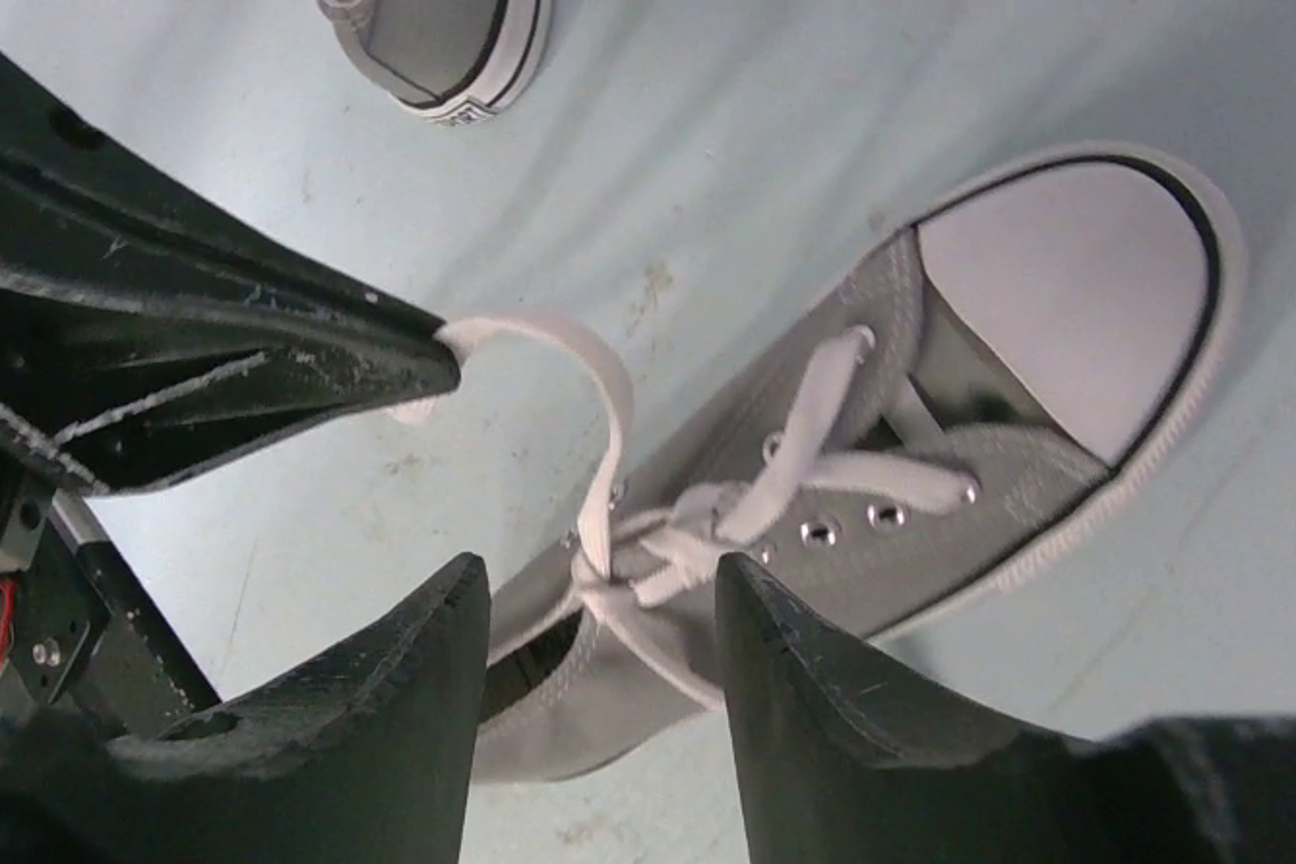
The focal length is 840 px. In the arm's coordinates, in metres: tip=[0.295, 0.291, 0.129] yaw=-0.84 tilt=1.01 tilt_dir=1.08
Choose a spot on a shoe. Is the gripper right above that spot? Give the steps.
Shoe: at (448, 53)
Spot straight below the gripper: (791, 534)
Gap right in the picture ≈ -0.098 m
Gap up in the picture ≈ 0.156 m
Picture right, in the arm's axes = (cos(yaw), sin(yaw)) = (cos(-0.84), sin(-0.84)) = (0.667, -0.745)
Picture up, in the arm's axes = (-sin(yaw), cos(yaw)) = (0.745, 0.667)
Move = gap right × picture right + gap up × picture up = -0.098 × (0.667, -0.745) + 0.156 × (0.745, 0.667) = (0.051, 0.177) m
Goal = tip + move = (0.295, 0.291) + (0.051, 0.177) = (0.346, 0.468) m
Length of the move = √(0.051² + 0.177²) = 0.184 m
Lined up (within 0.02 m)? 0.184 ≥ 0.02, so no
